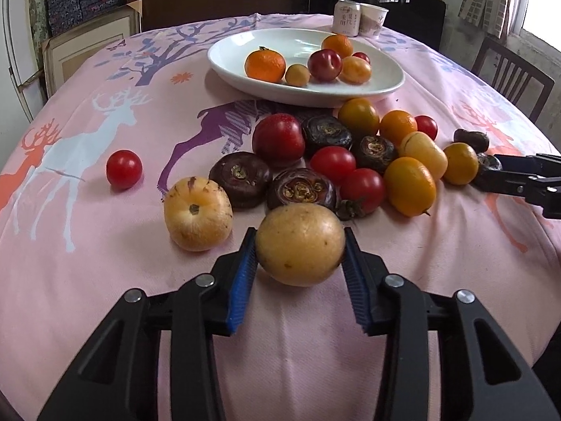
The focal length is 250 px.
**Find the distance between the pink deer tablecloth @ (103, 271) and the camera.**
Approximately 0.105 m.

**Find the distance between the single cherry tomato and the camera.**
Approximately 0.145 m.

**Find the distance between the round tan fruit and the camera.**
Approximately 0.094 m.

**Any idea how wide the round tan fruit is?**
Approximately 0.039 m.

